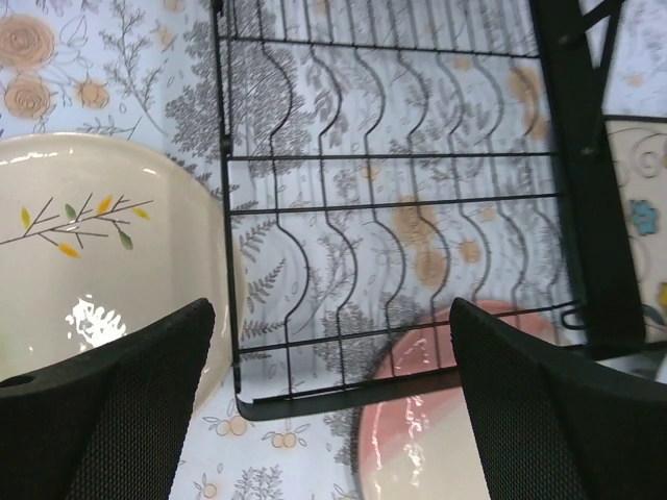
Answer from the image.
the pink-cream plate at column 443, row 447 depth estimate ... 29.9 cm
the spot at column 192, row 28 depth estimate ... 30.5 cm
the spot at column 245, row 182 depth estimate ... 29.8 cm
the spot at column 556, row 449 depth estimate ... 7.7 cm
the spot at column 478, row 324 depth estimate ... 11.9 cm
